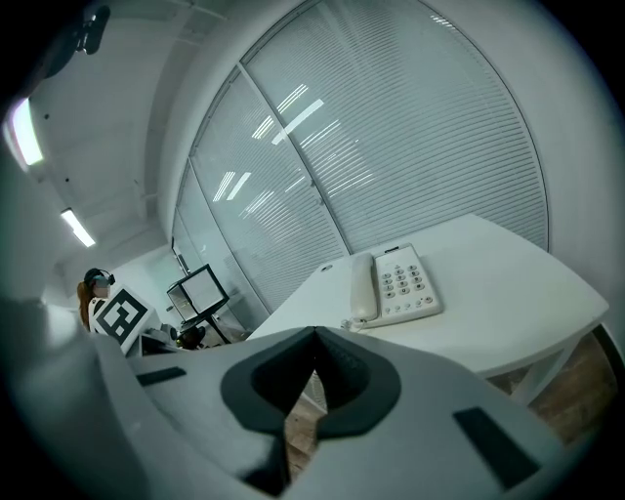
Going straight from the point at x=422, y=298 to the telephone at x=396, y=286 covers 6 centimeters.
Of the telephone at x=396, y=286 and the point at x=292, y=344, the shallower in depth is the point at x=292, y=344.
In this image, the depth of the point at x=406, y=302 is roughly 22 centimeters.
